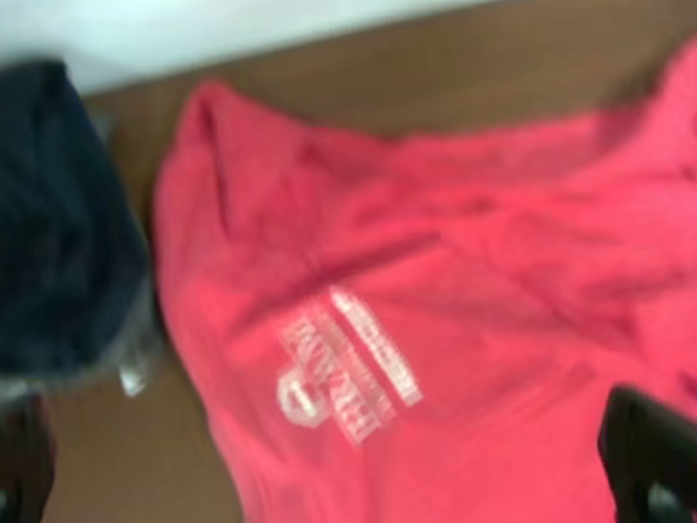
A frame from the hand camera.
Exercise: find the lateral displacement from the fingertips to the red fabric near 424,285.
7 centimetres to the right
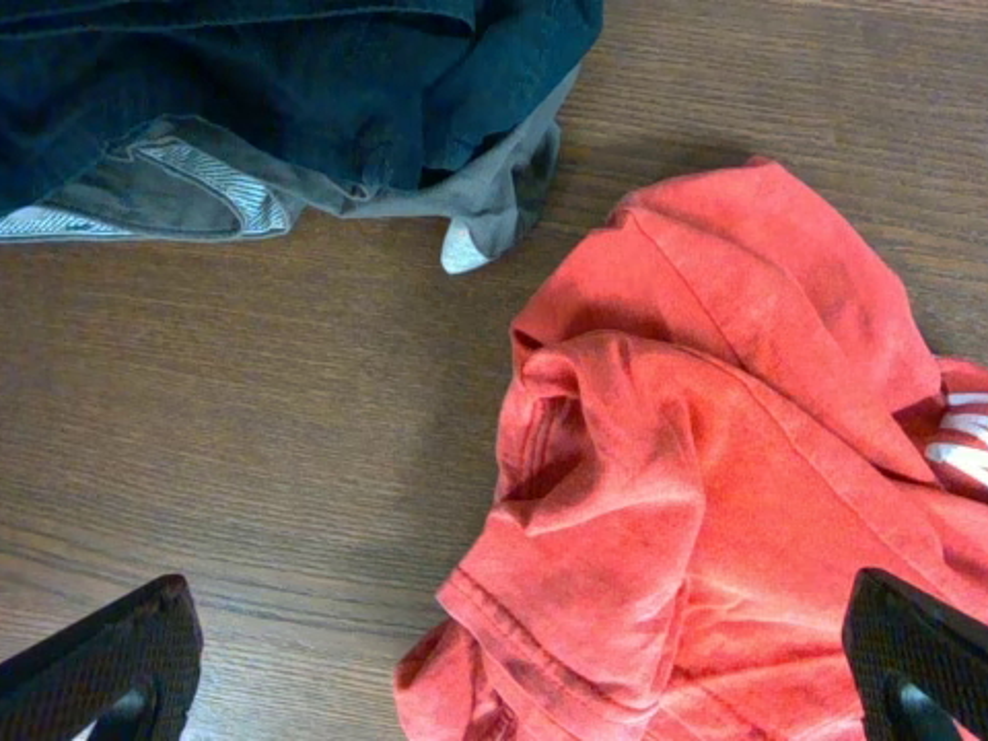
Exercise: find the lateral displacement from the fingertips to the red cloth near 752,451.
7 centimetres to the right
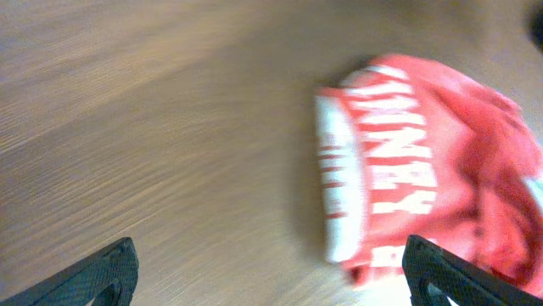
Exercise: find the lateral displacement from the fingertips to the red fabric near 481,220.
20 centimetres to the right
